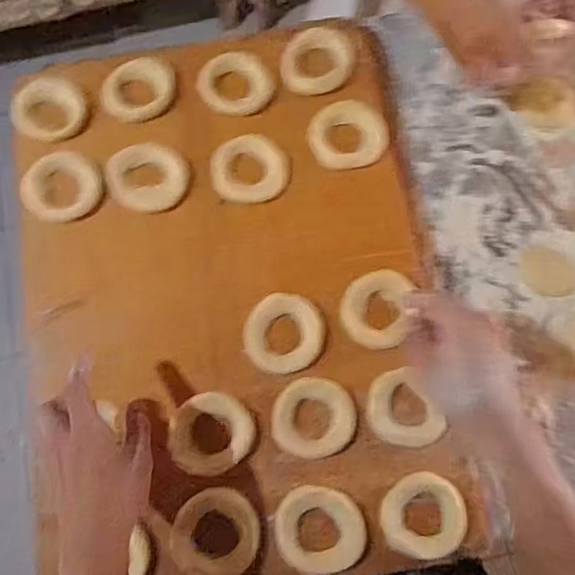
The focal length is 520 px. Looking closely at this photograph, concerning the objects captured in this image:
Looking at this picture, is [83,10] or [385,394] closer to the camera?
[385,394]

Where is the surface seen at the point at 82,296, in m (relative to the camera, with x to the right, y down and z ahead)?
(-0.220, 0.010, 0.551)

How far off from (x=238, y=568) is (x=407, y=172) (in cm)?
45.7

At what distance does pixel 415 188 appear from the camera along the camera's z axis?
2.094ft

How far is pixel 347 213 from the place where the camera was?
1.978 ft

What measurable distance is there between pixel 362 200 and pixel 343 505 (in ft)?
1.072

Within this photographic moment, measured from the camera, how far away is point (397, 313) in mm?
533

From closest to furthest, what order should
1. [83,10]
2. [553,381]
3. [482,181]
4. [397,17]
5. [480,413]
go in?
1. [480,413]
2. [553,381]
3. [482,181]
4. [397,17]
5. [83,10]

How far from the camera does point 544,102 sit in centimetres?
64.9

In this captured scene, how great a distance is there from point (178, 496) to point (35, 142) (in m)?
0.408

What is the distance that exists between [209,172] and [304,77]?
0.512 ft

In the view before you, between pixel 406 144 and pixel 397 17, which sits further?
pixel 397 17

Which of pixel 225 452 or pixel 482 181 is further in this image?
pixel 482 181

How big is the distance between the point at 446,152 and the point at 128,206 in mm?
387

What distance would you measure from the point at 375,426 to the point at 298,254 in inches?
8.15

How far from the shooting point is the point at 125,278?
1.859 ft

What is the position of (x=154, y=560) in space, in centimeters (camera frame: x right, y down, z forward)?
(-12.6, 25.7, 48.4)

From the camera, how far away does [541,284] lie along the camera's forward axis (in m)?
0.600

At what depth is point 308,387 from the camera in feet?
1.741

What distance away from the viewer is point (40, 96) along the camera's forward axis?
2.003 ft

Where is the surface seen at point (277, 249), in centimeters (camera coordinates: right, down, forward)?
(-1.2, -4.3, 59.7)

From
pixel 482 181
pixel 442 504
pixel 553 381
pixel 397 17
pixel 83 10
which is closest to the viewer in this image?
pixel 442 504

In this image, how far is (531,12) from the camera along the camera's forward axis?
0.548 m
